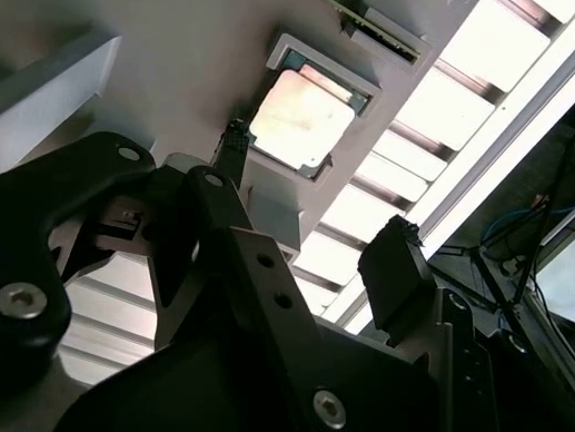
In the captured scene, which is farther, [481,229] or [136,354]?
[481,229]

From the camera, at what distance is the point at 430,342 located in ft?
0.333

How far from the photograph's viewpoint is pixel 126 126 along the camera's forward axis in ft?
0.787

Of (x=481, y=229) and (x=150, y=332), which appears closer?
(x=150, y=332)

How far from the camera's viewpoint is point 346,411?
0.212 feet

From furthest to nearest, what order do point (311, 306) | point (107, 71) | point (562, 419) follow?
1. point (311, 306)
2. point (107, 71)
3. point (562, 419)

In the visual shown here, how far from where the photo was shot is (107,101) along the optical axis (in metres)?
0.232

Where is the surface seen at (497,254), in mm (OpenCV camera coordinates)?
(639, 117, 1342)

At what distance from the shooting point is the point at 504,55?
0.228 meters

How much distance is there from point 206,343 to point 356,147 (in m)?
0.193

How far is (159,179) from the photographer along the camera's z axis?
0.108 m

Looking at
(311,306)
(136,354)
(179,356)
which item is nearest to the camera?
(179,356)

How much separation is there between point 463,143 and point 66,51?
20.8cm

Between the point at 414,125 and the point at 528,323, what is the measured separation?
3.234 feet

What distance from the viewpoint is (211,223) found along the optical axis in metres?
0.095

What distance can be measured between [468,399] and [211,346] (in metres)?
0.048

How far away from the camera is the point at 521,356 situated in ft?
0.353

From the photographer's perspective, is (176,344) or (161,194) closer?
(176,344)

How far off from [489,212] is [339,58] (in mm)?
1221

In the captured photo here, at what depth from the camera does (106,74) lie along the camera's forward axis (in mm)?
222

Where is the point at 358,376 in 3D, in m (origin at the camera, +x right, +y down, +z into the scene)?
(0.013, 0.029, 0.079)

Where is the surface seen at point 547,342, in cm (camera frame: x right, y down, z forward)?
(64.6, 31.4, 108.9)

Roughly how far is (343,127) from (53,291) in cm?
18.2
